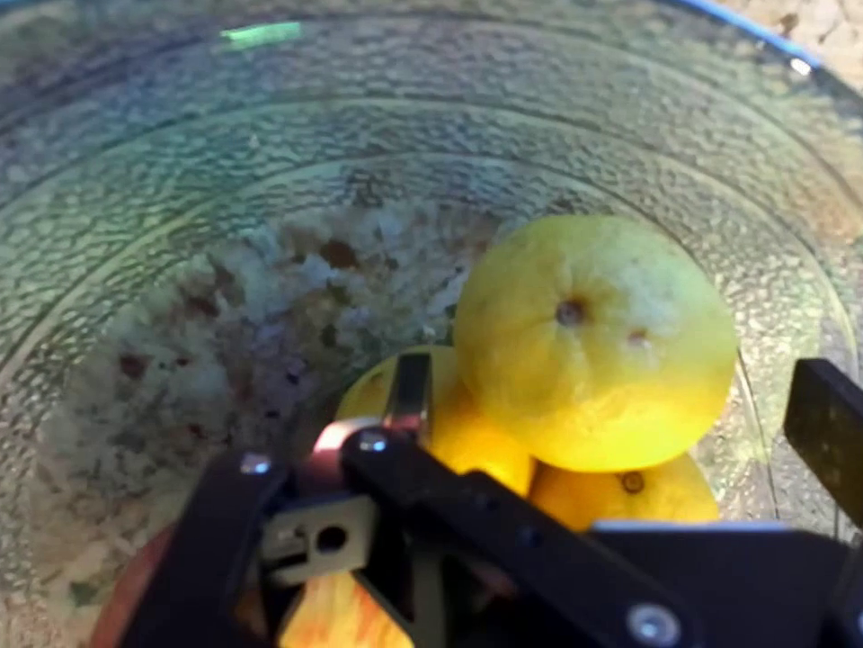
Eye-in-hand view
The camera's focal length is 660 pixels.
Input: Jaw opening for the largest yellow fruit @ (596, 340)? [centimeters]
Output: About 6.2 cm across.
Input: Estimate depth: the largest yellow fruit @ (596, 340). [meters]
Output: The camera is 0.131 m from the largest yellow fruit @ (596, 340).
